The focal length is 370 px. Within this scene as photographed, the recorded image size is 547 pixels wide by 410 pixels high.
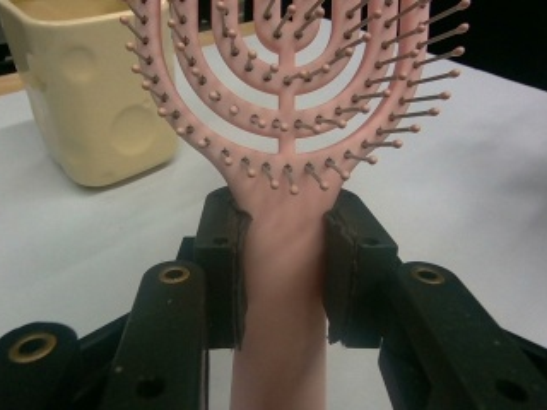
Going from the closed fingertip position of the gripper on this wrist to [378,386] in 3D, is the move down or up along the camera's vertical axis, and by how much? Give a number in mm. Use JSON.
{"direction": "down", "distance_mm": 75}

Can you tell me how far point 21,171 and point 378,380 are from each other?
0.873 ft

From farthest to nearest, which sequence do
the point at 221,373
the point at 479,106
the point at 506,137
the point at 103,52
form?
the point at 479,106, the point at 506,137, the point at 103,52, the point at 221,373

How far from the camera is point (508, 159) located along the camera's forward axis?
1.083ft

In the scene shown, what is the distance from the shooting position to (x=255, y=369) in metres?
0.09

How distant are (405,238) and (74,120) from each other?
0.22 metres

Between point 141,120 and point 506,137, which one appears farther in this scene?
point 506,137

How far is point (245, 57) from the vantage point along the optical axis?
0.259ft

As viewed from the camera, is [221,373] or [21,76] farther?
[21,76]

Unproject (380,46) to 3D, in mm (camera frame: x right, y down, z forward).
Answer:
(22, -33, 79)

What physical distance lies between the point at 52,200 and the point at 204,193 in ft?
0.33

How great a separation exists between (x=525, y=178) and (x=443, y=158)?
0.06m

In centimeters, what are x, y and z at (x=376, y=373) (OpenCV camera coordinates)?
(4.8, 7.9, 17.7)

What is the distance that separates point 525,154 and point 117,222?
1.119ft

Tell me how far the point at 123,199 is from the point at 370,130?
20.5cm

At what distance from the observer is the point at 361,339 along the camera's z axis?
0.08m

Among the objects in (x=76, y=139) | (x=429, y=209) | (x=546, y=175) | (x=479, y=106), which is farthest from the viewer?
(x=479, y=106)

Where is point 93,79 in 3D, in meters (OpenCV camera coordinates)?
(-0.099, -0.069, 0.196)

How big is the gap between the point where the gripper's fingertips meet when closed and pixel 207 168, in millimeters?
176

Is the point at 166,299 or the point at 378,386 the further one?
the point at 378,386

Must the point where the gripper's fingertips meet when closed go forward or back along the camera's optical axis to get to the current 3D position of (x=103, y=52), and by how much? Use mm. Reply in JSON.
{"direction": "forward", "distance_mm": 78}

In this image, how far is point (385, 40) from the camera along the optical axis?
7.9 centimetres

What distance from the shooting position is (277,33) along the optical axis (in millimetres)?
77

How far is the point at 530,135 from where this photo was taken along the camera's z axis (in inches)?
14.41

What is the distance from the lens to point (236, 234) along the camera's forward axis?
3.01 inches

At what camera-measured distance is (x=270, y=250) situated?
8.6cm

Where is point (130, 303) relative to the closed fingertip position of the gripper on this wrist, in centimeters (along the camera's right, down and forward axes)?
(-7.5, 4.4, 7.4)
